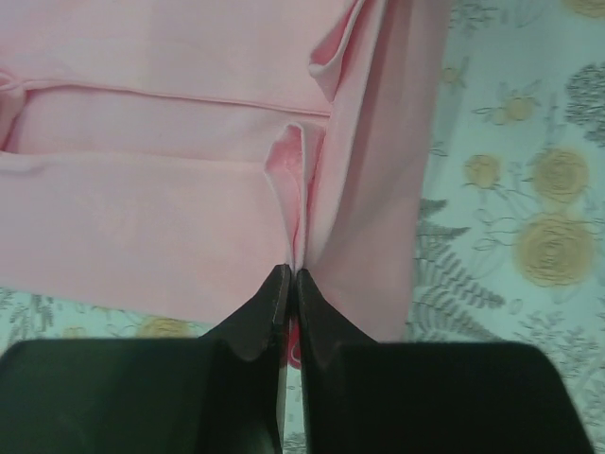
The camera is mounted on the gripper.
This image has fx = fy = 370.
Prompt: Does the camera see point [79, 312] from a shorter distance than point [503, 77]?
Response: no

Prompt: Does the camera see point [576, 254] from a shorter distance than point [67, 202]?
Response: yes

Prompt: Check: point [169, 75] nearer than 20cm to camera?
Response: no

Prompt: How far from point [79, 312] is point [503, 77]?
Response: About 30cm, straight-line.

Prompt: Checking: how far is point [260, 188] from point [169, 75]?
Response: That's roughly 10cm.

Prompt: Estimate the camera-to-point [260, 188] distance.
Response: The depth is 23cm.

